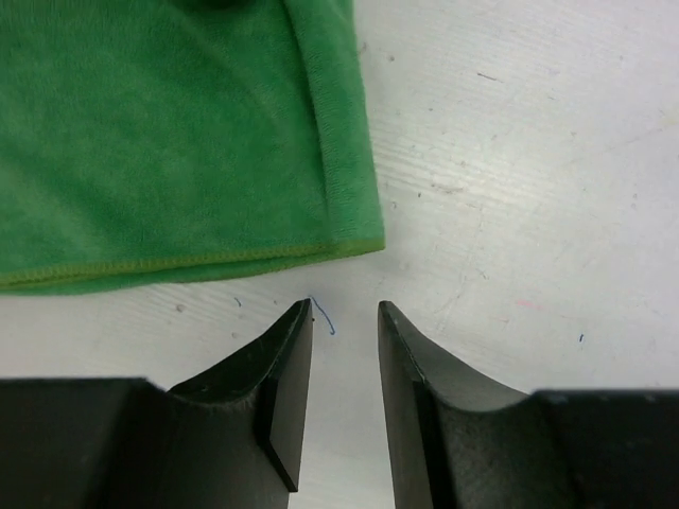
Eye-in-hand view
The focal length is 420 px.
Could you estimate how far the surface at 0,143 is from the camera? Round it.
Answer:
8 inches
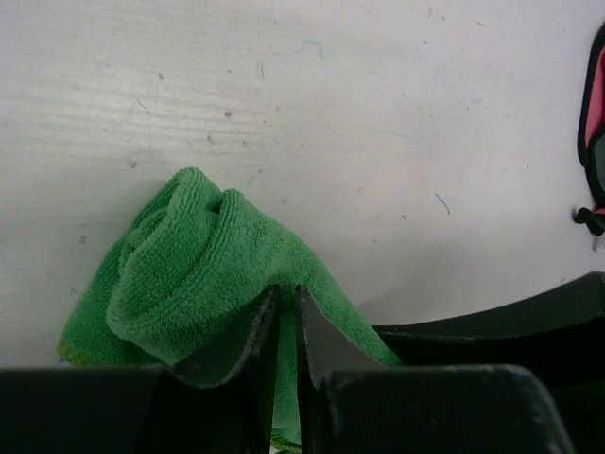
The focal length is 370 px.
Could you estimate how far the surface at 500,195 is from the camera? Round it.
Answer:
13 inches
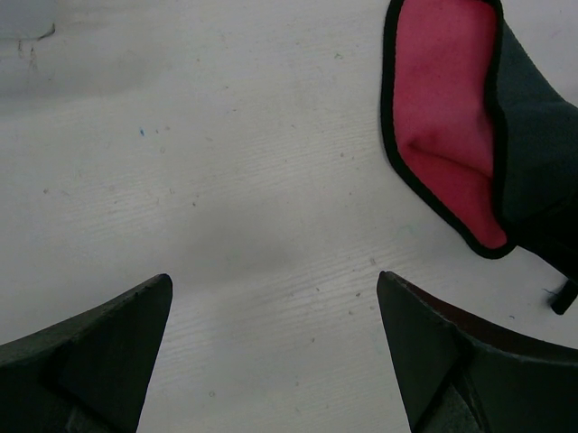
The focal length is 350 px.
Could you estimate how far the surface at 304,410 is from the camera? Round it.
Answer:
11 inches
